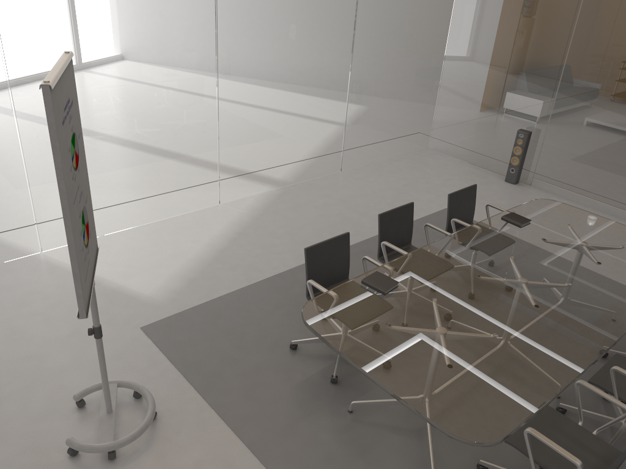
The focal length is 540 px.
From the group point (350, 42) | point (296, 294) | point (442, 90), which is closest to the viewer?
point (296, 294)

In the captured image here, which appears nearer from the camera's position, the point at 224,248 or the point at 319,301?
the point at 319,301

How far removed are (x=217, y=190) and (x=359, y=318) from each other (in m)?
3.24

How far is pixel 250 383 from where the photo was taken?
3610 millimetres

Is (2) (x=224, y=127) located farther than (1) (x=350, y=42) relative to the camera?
No

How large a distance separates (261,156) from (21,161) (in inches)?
98.2

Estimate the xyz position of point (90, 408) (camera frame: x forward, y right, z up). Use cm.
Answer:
(334, -137, -107)

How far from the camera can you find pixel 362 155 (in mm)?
7319

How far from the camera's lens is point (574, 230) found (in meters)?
4.37

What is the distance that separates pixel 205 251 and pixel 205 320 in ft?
3.49

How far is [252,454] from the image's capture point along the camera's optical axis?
312cm

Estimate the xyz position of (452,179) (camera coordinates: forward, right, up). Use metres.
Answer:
(7.19, 1.84, 0.73)

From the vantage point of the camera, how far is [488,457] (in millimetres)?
3208

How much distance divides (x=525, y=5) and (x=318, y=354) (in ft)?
17.1

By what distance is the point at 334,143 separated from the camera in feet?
22.5

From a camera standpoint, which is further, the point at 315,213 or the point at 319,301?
the point at 315,213

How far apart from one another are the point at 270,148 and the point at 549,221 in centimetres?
311

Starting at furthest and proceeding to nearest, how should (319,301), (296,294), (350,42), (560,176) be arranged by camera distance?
(560,176), (350,42), (296,294), (319,301)

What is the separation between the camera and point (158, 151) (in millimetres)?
5262

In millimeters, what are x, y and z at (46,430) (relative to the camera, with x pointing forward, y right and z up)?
(3172, -1561, -1146)

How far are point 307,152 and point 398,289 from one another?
3.51m

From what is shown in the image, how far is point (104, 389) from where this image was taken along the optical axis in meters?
3.09

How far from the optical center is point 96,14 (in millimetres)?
4402
